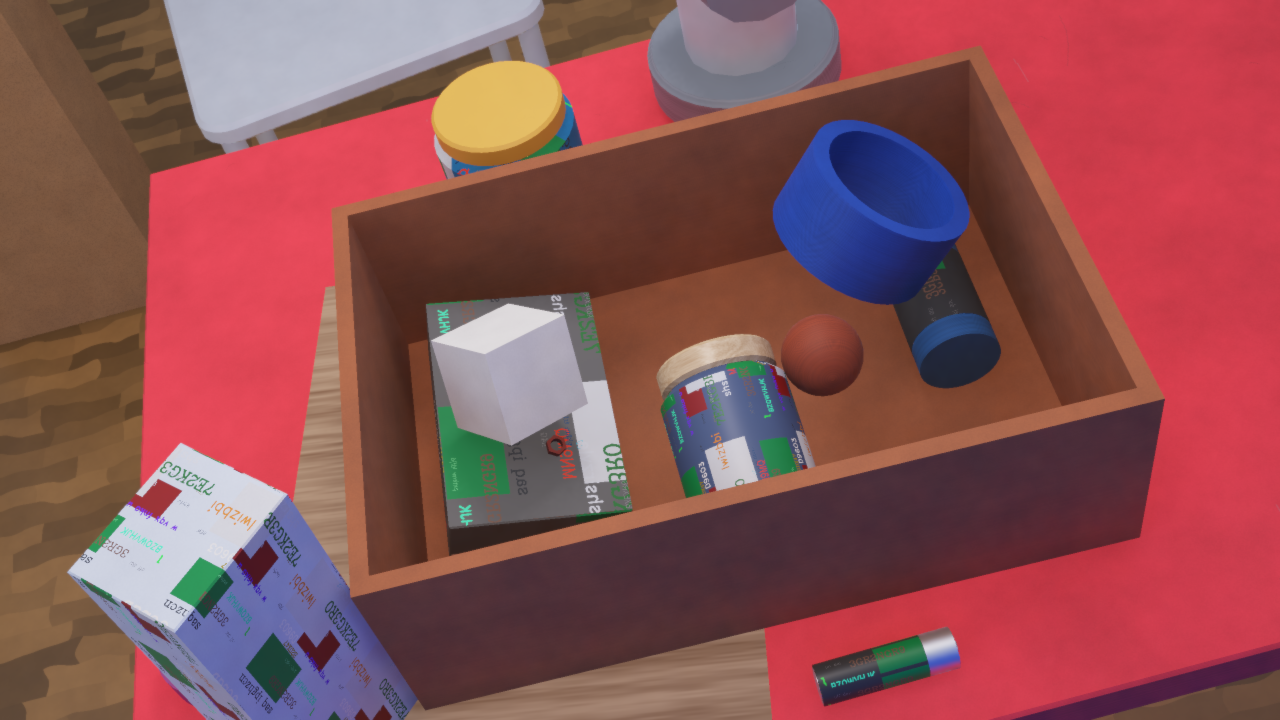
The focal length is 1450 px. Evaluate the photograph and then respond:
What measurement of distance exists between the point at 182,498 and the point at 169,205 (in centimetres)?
47.7

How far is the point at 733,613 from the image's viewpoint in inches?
28.82

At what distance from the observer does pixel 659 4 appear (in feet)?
8.00

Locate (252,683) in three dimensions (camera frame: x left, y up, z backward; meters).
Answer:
(0.169, -0.141, -0.630)

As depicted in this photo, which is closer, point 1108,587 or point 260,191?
point 1108,587

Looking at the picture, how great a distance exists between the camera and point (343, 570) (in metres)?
0.82

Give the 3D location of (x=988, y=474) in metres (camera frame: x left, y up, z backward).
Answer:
(-0.162, -0.053, -0.675)

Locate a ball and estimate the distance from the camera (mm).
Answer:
(822, 355), 732 mm

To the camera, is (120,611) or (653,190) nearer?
(120,611)

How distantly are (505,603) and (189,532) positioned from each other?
156mm

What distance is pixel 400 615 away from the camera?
0.68 meters

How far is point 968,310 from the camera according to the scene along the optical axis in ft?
2.61

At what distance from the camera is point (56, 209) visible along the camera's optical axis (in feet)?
6.64

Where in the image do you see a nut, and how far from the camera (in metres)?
[560,441], 0.776 metres

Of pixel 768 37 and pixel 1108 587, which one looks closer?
pixel 1108 587

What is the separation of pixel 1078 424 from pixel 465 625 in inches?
11.89

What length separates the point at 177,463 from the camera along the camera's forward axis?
62.9 centimetres

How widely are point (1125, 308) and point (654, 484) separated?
29.1cm

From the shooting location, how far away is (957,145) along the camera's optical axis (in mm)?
862
